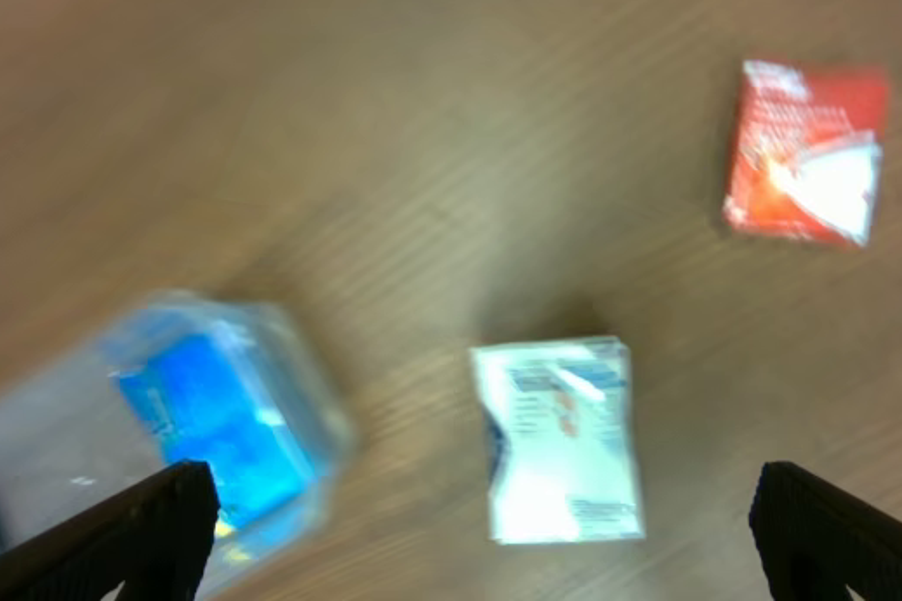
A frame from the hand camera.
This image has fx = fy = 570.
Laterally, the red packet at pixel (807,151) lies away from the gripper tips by 17.0 centimetres to the right.
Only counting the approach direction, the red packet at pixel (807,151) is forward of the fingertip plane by 22.3 centimetres.
